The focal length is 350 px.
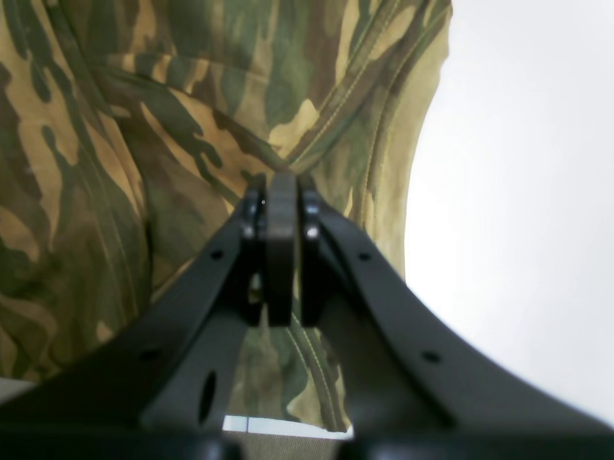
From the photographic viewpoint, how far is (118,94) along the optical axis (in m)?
0.160

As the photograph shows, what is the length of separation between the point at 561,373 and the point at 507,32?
18.9cm

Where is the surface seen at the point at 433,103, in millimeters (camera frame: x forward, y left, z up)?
(185, -65, 66)

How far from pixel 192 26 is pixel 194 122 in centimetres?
4.5

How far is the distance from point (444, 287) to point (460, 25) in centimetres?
13.6

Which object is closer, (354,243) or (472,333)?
(354,243)

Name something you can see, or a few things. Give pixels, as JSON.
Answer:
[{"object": "t-shirt", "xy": [71, 160]}]

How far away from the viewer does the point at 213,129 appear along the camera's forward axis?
165 millimetres

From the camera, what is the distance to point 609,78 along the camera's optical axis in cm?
18.9

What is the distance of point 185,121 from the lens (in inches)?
6.43

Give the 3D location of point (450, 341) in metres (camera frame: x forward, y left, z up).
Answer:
(0.062, -0.025, -0.019)

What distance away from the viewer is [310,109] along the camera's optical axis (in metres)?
0.166

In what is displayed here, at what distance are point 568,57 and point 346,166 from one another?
0.431ft

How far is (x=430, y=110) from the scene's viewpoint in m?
0.185

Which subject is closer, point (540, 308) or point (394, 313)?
point (394, 313)

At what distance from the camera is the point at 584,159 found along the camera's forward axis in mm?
193

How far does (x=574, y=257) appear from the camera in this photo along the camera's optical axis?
0.199 meters
